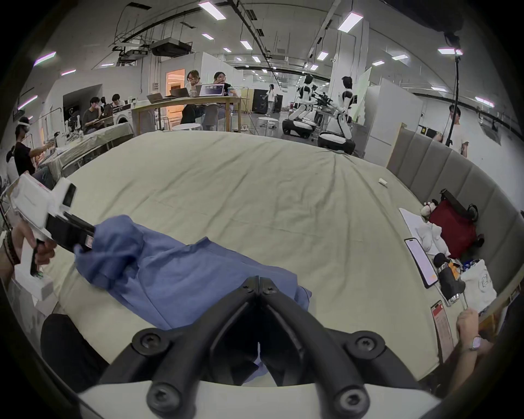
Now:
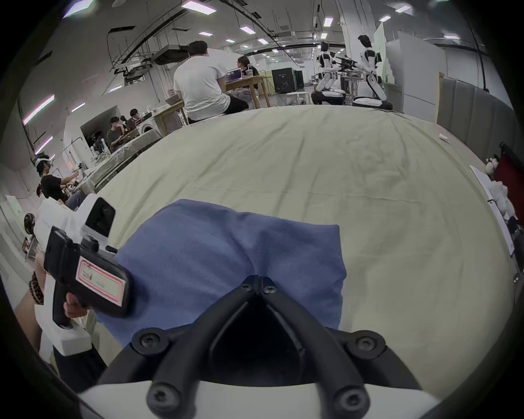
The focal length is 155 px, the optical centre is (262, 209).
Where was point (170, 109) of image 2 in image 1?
[148, 106]
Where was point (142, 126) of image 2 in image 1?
[118, 115]
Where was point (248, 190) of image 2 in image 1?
[192, 211]
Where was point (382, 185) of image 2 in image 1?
[287, 220]
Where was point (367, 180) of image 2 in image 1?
[277, 216]
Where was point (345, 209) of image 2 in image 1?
[251, 234]
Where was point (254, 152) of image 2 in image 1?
[205, 179]
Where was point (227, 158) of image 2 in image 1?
[184, 180]
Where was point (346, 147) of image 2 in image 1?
[275, 186]
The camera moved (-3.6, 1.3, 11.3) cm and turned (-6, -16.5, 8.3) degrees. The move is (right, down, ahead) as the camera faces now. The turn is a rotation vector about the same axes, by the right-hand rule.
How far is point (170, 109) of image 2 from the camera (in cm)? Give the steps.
Same point in image 1: (148, 106)
Lens distortion: too large to triangulate
Estimated depth ≈ 159.8 cm
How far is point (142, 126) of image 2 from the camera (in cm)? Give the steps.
Same point in image 1: (118, 115)
Lens distortion: too large to triangulate
Estimated depth ≈ 185.7 cm
